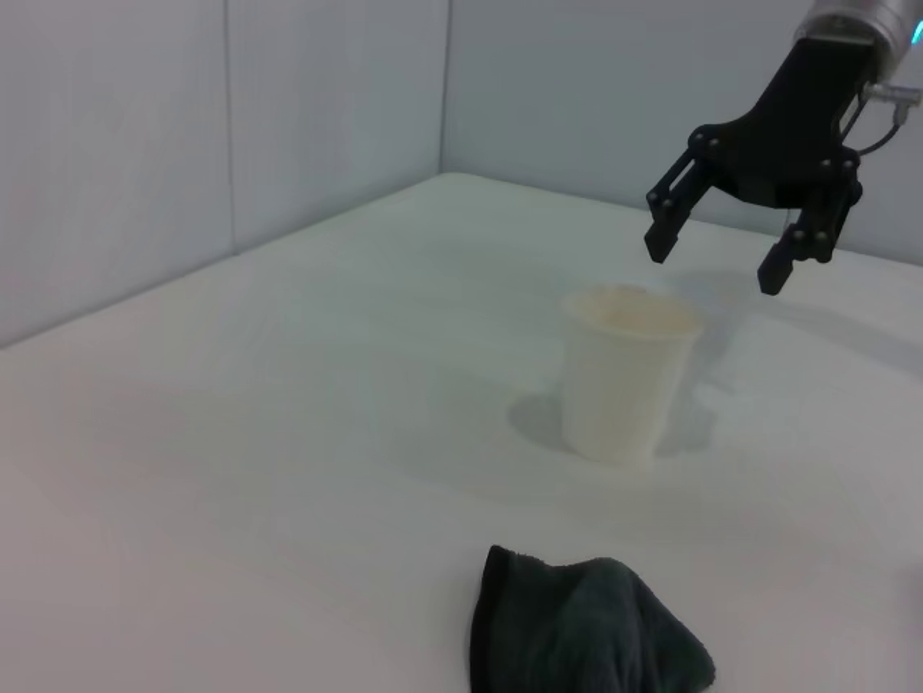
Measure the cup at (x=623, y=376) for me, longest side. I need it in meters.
About 0.099 meters.
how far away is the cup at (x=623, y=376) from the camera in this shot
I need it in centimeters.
It's roughly 44.4 centimeters from the lens.
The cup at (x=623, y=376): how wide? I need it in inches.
I'd say 2.4 inches.
